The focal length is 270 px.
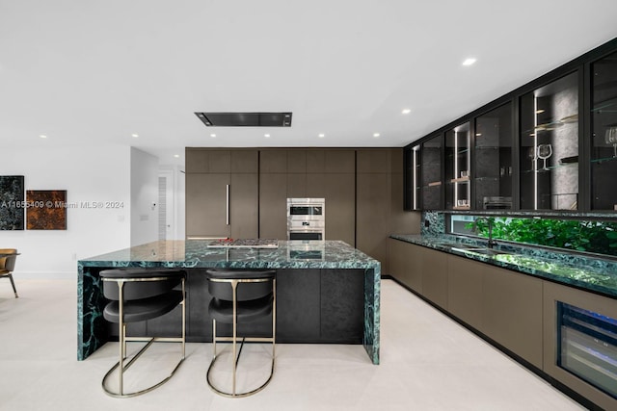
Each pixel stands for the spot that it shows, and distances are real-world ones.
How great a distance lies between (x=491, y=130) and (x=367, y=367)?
2855 mm

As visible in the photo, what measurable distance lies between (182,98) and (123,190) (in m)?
3.27

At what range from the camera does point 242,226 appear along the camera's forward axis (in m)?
5.21

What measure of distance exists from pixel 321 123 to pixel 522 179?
7.94 feet

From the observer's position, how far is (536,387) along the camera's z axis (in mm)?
2066

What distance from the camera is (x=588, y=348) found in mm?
1852

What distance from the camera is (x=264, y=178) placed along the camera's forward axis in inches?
205

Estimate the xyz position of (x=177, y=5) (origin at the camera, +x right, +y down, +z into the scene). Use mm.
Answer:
(-771, -1184, 1597)

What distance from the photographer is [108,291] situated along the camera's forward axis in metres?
2.05

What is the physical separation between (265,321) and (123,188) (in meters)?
4.30

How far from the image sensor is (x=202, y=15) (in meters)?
1.69

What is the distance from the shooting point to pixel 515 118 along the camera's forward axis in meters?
2.70

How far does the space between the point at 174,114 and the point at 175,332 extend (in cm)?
258

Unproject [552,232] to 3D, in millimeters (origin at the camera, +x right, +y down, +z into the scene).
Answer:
(2525, 279, 2793)

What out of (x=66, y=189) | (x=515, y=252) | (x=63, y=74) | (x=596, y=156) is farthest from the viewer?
(x=66, y=189)

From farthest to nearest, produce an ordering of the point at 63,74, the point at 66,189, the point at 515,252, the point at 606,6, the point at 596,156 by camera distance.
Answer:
the point at 66,189 → the point at 515,252 → the point at 63,74 → the point at 596,156 → the point at 606,6

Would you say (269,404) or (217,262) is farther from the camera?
(217,262)

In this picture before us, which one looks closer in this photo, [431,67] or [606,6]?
[606,6]

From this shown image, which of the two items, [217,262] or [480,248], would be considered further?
[480,248]

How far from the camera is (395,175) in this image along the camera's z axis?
17.2 feet

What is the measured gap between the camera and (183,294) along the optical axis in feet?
7.68

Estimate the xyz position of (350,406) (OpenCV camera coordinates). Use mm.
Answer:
(289, 1391, 1866)

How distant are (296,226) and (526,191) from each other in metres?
3.55
